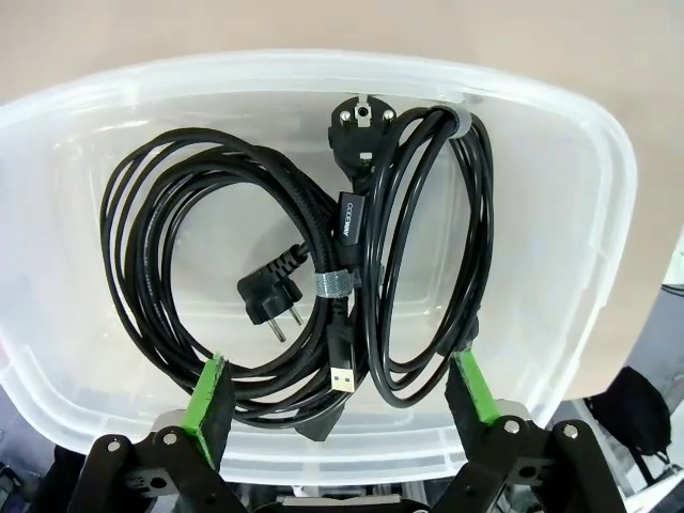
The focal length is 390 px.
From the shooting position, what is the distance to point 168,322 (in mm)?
231

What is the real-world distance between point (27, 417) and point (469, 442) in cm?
25.9

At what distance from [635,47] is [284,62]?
0.883 feet

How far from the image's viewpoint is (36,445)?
1871mm

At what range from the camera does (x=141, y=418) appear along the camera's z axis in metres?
0.22

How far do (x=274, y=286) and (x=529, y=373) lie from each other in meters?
0.16

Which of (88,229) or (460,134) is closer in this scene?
(460,134)

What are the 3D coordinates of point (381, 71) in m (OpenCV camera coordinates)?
(0.012, -0.059, 0.108)

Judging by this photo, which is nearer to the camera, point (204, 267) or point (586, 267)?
point (586, 267)

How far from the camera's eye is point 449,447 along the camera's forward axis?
21.2 cm

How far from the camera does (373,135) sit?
174 millimetres

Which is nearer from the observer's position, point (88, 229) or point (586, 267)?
point (586, 267)

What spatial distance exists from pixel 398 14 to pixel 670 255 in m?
0.33

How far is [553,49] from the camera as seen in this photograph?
7.86 inches

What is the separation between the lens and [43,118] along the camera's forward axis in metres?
0.11

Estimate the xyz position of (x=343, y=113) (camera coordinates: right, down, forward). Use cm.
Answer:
(0.2, -7.3, 17.8)

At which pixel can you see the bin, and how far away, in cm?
(599, 214), 14.1 cm

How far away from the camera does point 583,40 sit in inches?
7.65
